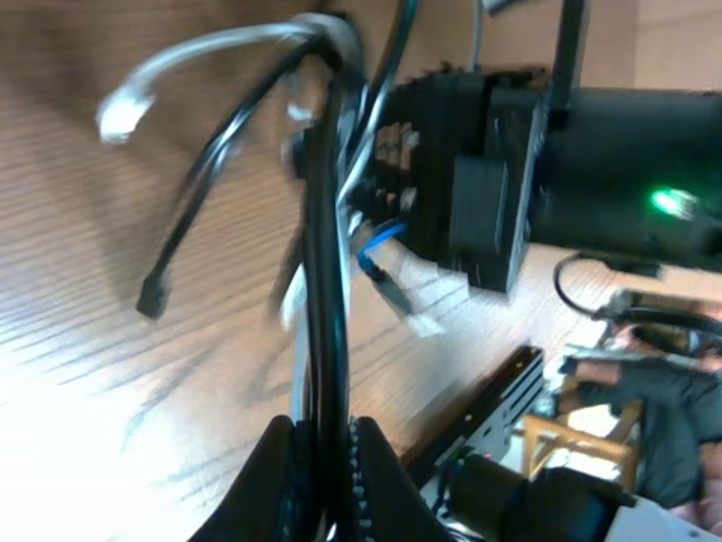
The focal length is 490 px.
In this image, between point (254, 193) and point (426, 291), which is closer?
point (254, 193)

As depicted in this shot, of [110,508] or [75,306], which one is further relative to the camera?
[110,508]

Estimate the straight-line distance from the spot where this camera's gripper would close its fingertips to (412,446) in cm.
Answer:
38.5

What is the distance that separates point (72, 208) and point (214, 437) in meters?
0.16

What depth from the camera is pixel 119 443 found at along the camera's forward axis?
9.71 inches

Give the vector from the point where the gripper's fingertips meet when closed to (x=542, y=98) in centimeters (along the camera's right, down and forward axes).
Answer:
(6.0, -8.4, 5.0)

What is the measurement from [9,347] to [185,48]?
0.539 ft

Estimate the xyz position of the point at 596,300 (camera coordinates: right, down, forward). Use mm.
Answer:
(353, 44, 759)

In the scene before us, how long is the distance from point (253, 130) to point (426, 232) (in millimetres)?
152

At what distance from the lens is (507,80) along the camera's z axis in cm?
15.0

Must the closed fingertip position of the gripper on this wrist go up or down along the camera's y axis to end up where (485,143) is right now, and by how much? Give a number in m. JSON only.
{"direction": "up", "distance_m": 0.071}

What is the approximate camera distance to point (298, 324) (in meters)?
0.33

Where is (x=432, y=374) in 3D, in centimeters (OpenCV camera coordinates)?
(6.5, 9.5, 45.8)

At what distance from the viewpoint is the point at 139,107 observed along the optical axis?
9.00 inches

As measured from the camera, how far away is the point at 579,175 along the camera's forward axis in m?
0.15

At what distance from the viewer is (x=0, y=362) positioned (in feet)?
0.66

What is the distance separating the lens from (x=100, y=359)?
0.23m

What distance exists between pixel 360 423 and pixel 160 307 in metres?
0.20

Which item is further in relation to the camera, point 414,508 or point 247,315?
point 247,315

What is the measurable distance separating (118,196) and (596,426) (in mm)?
1988

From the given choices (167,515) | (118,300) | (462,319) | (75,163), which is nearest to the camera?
(75,163)

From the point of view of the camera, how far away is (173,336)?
0.26m

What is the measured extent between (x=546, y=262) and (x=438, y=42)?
1.050 ft

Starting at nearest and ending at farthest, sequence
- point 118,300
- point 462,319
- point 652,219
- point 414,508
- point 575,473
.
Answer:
point 414,508 < point 652,219 < point 118,300 < point 575,473 < point 462,319

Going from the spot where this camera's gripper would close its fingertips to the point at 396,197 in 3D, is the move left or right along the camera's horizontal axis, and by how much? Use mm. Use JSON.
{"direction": "right", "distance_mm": 21}

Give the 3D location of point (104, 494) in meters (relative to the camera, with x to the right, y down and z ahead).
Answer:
(-0.134, 0.117, 0.245)

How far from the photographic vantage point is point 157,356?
25.5cm
